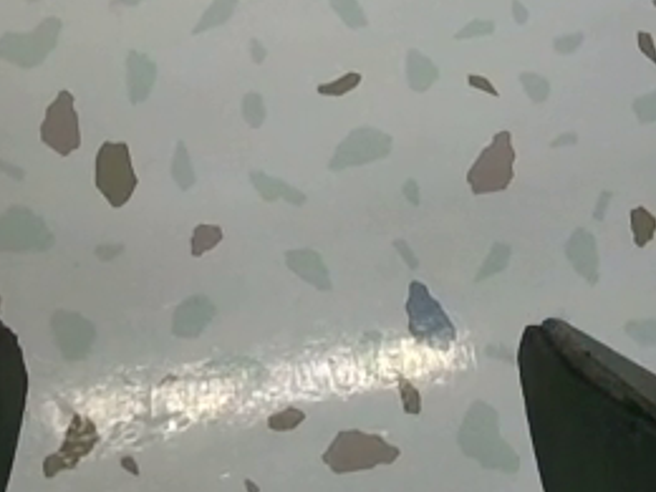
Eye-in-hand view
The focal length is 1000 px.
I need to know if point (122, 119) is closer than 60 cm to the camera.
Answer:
yes
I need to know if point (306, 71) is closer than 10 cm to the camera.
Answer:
no
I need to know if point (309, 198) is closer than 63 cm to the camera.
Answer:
yes
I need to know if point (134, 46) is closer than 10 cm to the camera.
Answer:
no
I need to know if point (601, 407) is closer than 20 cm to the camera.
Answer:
yes
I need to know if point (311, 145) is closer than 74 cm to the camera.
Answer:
yes
